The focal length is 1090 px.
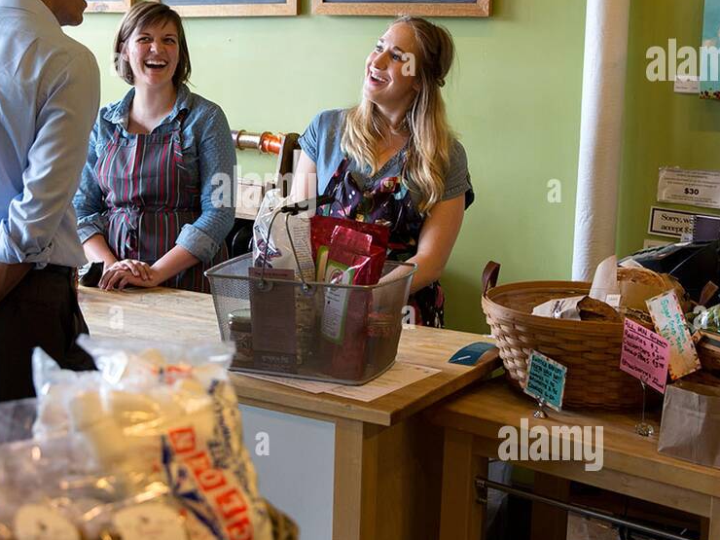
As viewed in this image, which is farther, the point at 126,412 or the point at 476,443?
the point at 476,443

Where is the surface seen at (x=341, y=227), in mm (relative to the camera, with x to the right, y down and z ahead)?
(-34, -75, 1916)

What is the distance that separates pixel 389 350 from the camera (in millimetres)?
2059

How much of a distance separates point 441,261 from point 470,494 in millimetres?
895

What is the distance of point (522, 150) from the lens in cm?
369

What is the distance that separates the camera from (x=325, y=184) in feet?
9.84

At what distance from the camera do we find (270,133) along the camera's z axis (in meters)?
4.08

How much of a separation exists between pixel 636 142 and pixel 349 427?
6.41ft

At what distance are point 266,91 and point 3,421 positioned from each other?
3298 millimetres

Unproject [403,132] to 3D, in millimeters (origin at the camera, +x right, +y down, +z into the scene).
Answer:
(114, -365, 2916)

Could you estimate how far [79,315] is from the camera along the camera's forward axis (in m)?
2.08

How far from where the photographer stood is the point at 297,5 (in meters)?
4.03

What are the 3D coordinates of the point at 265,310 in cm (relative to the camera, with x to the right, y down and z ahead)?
(-17, 7, 196)

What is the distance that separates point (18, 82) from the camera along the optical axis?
1880 mm

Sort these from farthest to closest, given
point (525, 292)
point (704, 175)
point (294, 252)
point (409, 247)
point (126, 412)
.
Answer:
1. point (704, 175)
2. point (409, 247)
3. point (525, 292)
4. point (294, 252)
5. point (126, 412)

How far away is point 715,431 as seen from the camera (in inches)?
70.8

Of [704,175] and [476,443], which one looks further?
[704,175]

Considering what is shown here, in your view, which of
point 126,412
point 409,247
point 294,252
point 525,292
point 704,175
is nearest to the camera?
point 126,412

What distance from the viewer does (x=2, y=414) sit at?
998 mm

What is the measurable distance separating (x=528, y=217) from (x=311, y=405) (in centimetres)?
196

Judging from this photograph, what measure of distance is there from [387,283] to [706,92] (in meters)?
1.82

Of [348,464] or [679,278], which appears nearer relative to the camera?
[348,464]

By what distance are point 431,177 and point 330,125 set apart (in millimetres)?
375
